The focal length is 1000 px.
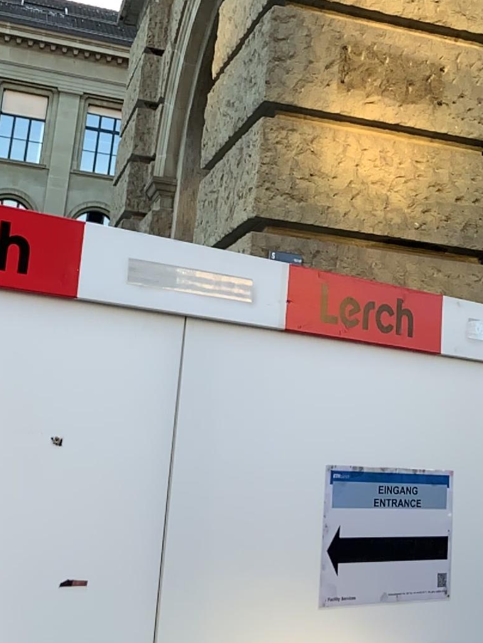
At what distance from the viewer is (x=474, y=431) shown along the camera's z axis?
256 cm

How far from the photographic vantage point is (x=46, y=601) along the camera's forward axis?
1844mm

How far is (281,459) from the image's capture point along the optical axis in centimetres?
218

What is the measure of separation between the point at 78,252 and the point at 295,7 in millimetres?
2788

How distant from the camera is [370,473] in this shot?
7.65 ft

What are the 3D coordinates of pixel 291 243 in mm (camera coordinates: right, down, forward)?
(204, -323, 4143)

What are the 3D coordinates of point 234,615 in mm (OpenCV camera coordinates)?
(-12, 590, 2095)

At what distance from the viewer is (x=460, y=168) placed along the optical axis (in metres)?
4.36

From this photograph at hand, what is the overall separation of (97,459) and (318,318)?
60 centimetres

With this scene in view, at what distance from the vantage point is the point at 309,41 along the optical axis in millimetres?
4272

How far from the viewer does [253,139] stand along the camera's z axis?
4.22m

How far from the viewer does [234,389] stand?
2.12 meters

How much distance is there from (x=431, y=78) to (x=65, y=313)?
294 centimetres

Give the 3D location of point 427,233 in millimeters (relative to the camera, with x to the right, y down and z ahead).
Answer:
(801, -376, 4275)

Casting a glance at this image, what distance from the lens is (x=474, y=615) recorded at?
2532 mm
